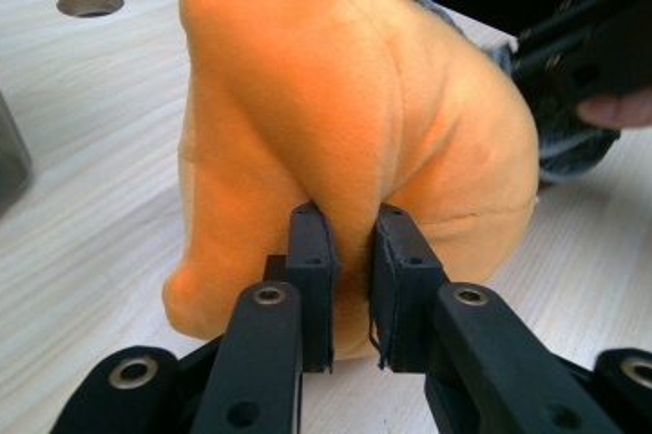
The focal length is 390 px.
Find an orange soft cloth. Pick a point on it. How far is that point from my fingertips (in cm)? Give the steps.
Where the fingertips would meet: at (346, 243), depth ≈ 11.4 cm
Orange soft cloth: at (354, 113), depth ≈ 10.5 cm
Forward = object depth - fingertip depth = 10.5 - 11.4 = -0.9 cm
Right of the fingertips ≈ 0.1 cm
Down from the fingertips ≈ -3.5 cm
Total distance = sqrt(forward^2 + right^2 + down^2) = sqrt((-0.9)^2 + 0.1^2 + (-3.5)^2) = 3.6 cm
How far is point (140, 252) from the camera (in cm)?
17.7
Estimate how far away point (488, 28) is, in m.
0.36
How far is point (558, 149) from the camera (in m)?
0.19
